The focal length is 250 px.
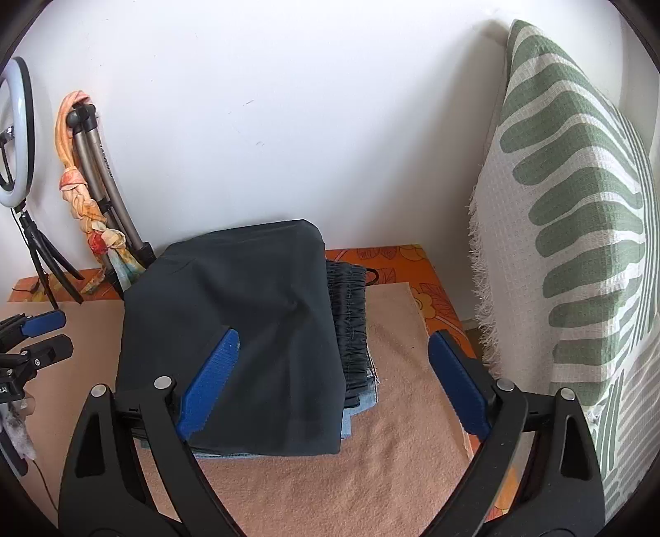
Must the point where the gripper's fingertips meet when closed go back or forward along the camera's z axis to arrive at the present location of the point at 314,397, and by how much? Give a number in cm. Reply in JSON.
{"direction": "forward", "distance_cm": 3.1}

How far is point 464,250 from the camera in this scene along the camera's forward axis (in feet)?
1.495

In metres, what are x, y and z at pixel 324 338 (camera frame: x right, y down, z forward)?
(-0.005, 0.059, 0.186)

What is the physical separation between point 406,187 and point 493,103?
0.197m

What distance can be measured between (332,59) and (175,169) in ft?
0.789

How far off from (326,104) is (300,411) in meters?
0.307

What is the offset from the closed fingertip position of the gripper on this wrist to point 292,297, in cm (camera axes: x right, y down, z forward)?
(-3.4, -0.6, 8.1)

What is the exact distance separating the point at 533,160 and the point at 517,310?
0.175m

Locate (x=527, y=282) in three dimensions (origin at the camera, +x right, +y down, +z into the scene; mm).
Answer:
(226, 26, 230)

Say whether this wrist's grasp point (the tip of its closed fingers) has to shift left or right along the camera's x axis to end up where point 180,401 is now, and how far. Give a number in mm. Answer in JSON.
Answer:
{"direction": "left", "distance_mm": 48}

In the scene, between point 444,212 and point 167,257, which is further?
point 444,212

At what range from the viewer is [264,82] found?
0.754 feet

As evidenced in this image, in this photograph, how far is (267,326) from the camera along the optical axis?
20.1 centimetres

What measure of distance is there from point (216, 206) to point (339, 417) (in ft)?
0.996

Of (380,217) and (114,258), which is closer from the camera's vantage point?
(114,258)

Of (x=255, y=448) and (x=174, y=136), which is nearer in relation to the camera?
(x=255, y=448)

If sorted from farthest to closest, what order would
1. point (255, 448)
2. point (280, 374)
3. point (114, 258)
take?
1. point (114, 258)
2. point (280, 374)
3. point (255, 448)

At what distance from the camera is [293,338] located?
0.619ft

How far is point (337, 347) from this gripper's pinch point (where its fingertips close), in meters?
0.064

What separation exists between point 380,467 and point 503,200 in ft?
1.037

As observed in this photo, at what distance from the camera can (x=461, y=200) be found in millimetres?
378

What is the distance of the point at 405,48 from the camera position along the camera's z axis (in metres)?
0.214

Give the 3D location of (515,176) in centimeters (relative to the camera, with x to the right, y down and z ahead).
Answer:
(20.7, -9.4, 22.2)

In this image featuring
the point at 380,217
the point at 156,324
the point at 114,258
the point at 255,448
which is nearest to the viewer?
the point at 255,448

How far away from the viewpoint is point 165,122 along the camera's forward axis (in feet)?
0.760

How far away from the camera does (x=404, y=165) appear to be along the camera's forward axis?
0.327 meters

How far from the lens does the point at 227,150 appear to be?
0.279m
